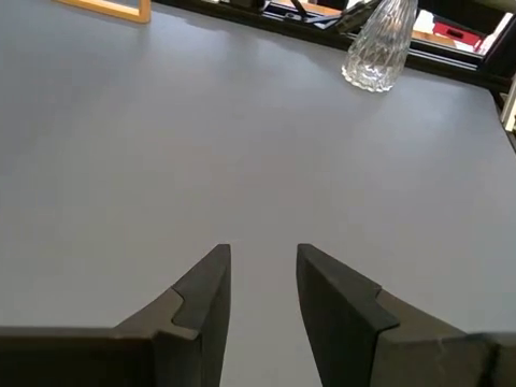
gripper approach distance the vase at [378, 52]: 13.2 inches
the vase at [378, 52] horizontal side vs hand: right
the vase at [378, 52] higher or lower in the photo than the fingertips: higher
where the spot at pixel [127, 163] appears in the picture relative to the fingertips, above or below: above
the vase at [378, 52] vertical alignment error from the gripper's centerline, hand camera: up 3.0 inches
